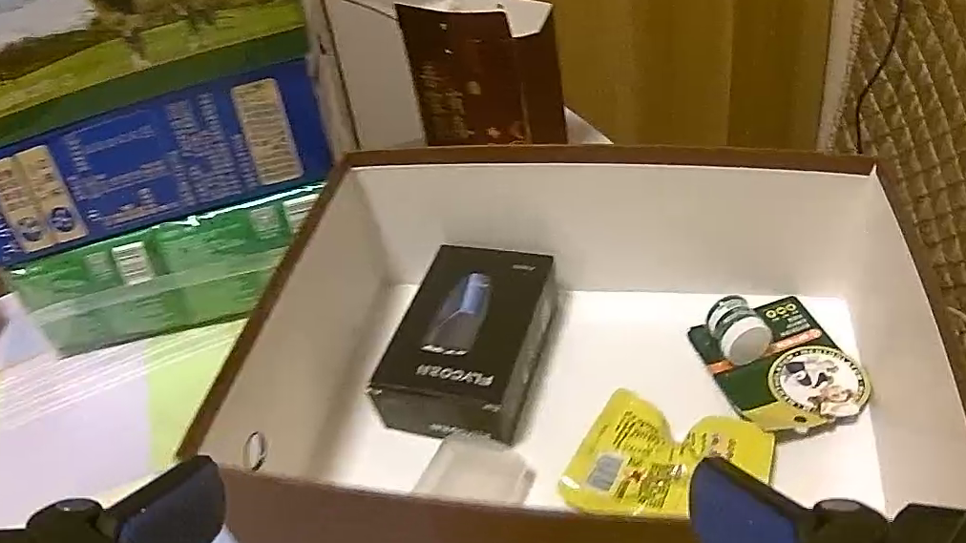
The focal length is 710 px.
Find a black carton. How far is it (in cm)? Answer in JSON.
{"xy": [459, 361], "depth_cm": 39.6}
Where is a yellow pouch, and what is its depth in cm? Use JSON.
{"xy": [628, 465], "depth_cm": 36.6}
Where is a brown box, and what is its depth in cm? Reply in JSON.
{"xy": [480, 55], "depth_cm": 49.4}
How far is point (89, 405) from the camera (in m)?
0.47
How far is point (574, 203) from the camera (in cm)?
43.9
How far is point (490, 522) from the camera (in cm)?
24.9
